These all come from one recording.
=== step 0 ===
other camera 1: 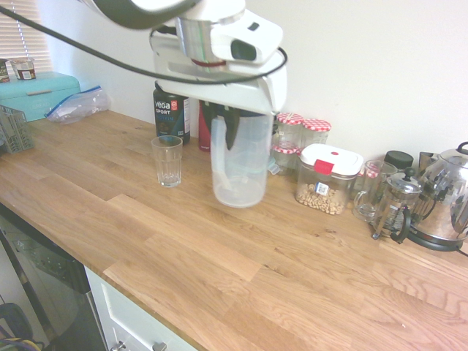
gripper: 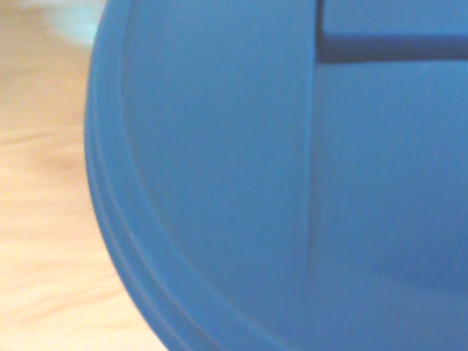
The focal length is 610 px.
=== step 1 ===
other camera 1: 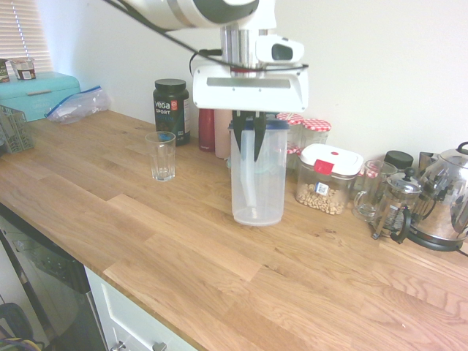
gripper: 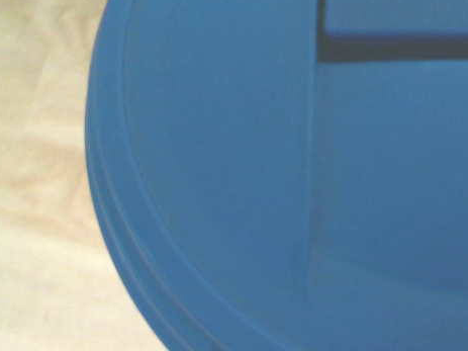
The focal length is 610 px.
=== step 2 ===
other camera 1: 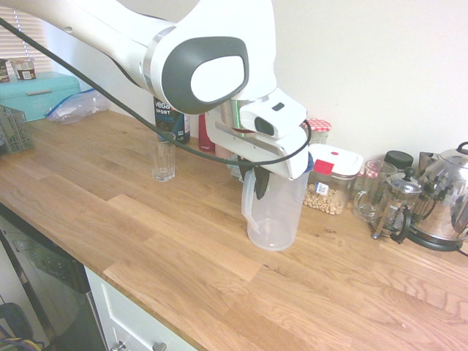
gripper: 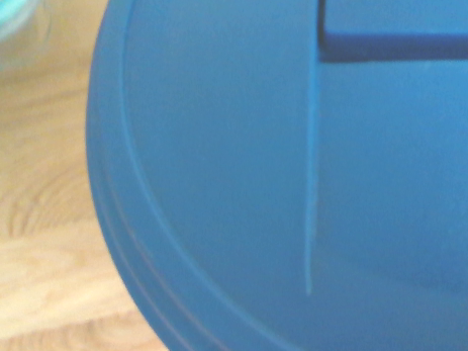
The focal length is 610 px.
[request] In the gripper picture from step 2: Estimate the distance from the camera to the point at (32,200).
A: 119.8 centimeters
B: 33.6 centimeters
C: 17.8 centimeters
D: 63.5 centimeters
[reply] B
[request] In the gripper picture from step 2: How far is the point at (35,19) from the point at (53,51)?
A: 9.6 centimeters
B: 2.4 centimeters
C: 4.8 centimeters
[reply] B
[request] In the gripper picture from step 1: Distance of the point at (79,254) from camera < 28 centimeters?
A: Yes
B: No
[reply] B
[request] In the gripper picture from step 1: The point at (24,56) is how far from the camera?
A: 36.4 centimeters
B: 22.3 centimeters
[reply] A
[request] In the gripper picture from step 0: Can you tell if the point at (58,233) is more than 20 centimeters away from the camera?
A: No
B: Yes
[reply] B
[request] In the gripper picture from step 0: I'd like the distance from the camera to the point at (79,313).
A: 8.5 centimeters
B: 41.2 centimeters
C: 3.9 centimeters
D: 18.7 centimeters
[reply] B
